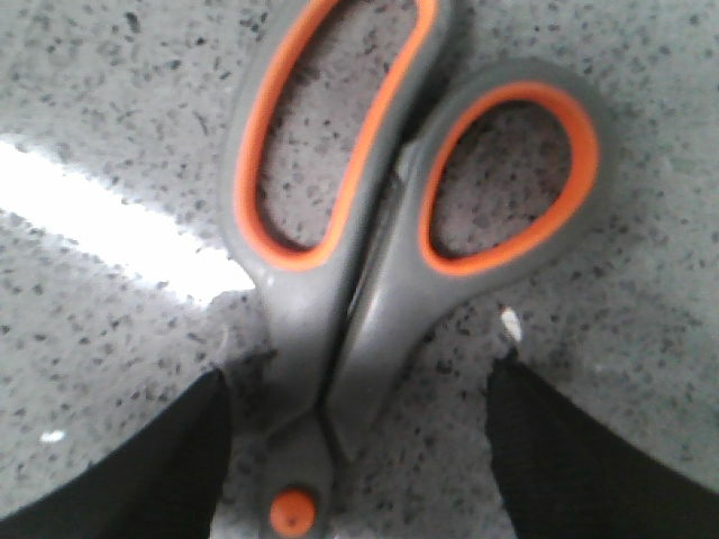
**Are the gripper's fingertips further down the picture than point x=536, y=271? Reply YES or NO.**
YES.

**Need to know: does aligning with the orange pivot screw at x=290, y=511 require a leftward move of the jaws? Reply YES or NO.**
YES.

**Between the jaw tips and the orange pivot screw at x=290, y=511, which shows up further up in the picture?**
The jaw tips.

